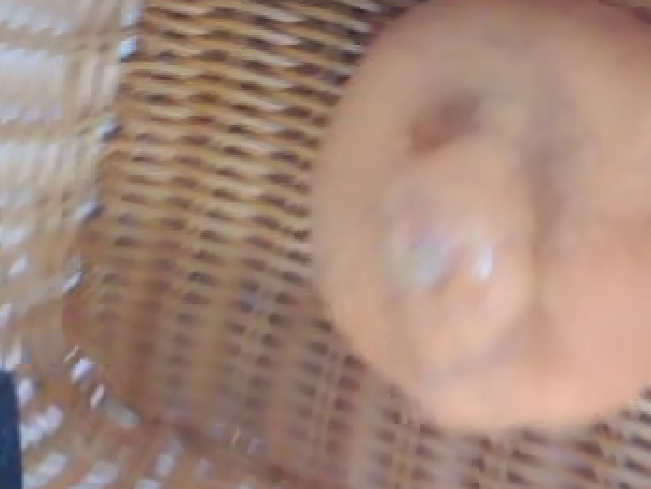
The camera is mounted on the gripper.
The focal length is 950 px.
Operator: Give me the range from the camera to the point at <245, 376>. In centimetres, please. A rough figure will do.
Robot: 24
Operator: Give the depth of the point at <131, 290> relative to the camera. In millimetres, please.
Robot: 243
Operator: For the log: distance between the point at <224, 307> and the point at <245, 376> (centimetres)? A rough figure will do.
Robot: 2
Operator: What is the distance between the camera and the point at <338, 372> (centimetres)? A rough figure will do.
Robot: 23
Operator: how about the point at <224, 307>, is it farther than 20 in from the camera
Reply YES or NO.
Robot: NO
